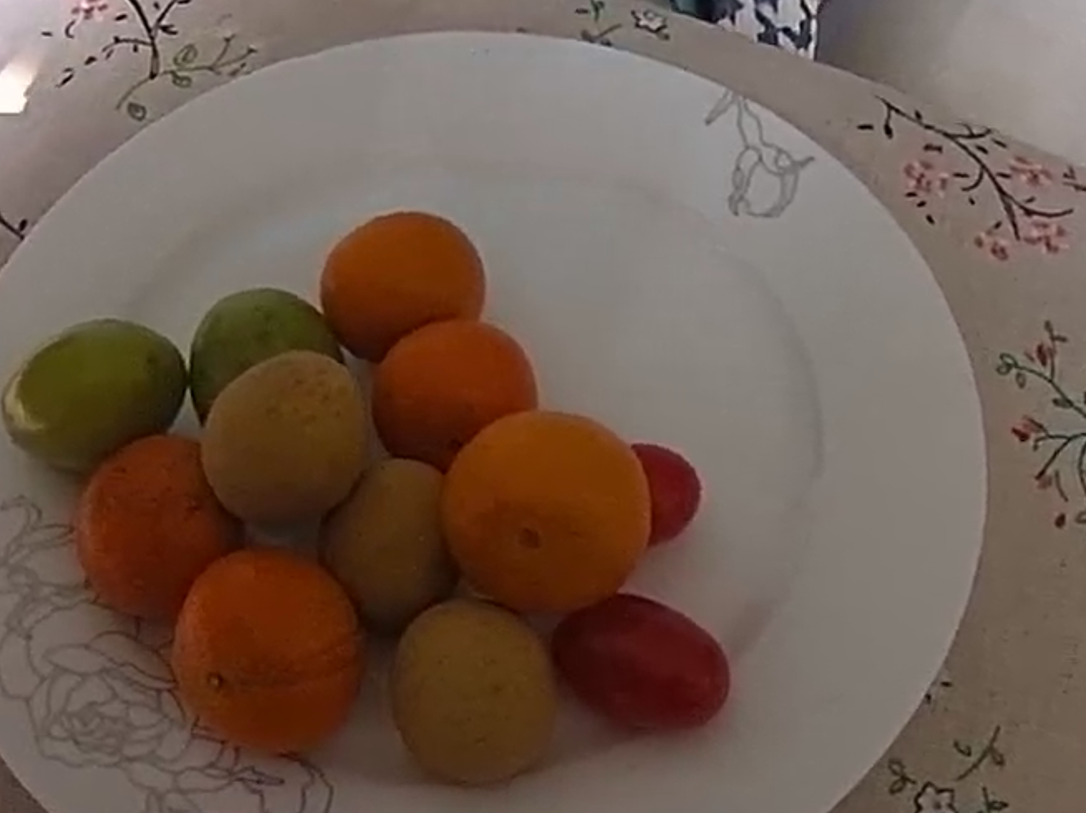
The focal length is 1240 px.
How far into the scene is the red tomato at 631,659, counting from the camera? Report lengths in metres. 0.198 meters
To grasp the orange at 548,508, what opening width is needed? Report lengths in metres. 0.033 meters
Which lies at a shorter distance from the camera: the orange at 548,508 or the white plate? The orange
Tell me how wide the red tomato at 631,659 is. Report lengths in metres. 0.021 meters
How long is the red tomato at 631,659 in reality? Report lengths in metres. 0.029 meters
